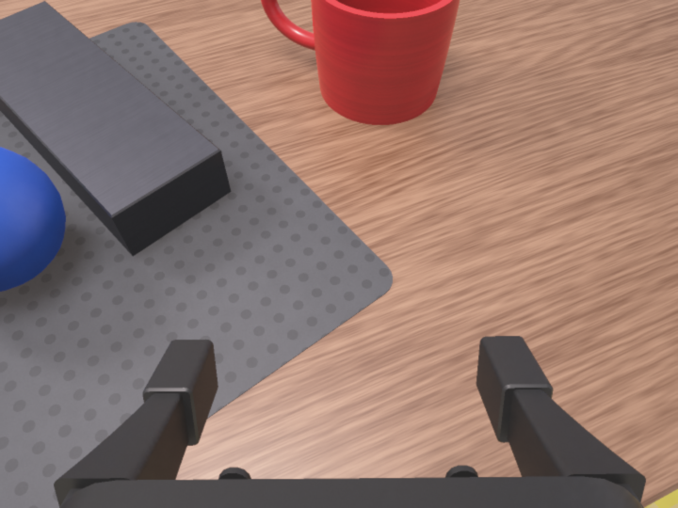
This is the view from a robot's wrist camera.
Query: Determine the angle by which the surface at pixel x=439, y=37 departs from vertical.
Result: around 2°
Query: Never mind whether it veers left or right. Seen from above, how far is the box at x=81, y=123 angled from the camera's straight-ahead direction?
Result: around 44°
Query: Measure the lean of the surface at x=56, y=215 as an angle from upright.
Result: around 0°
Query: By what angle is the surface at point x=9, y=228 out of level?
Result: around 63°
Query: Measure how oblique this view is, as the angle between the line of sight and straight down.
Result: around 35°
